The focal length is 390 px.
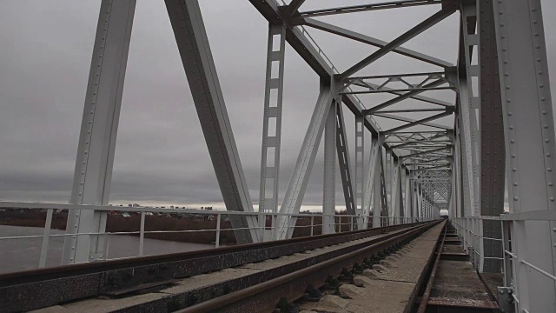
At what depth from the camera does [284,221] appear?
12.1 metres

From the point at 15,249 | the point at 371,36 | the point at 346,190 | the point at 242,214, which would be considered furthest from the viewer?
the point at 346,190

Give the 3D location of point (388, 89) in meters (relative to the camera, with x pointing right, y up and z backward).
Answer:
(5.41, 3.24, -19.19)

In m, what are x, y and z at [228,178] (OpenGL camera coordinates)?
(-1.16, -0.51, -9.10)

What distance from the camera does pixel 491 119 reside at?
5852mm

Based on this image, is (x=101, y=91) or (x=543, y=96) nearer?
(x=543, y=96)

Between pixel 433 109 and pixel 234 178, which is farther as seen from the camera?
pixel 433 109

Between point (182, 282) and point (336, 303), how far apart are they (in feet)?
5.46

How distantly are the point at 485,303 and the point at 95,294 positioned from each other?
166 inches

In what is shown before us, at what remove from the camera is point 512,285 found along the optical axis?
4.04 meters

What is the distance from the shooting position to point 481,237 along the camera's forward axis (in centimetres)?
657

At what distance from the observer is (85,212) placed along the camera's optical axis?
5.05 meters

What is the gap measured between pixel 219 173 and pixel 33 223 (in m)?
5.03

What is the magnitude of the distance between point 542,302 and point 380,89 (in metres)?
17.0

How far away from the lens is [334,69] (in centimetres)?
1833

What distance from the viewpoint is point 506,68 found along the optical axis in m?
3.54

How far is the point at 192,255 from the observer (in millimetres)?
5422

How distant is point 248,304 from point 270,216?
8119mm

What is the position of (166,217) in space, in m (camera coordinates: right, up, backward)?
(-2.18, -1.20, -7.69)

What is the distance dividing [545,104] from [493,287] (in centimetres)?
322

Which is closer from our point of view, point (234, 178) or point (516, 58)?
point (516, 58)

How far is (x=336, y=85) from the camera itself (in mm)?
18344

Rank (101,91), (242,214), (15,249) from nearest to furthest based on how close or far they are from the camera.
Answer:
(15,249) < (101,91) < (242,214)
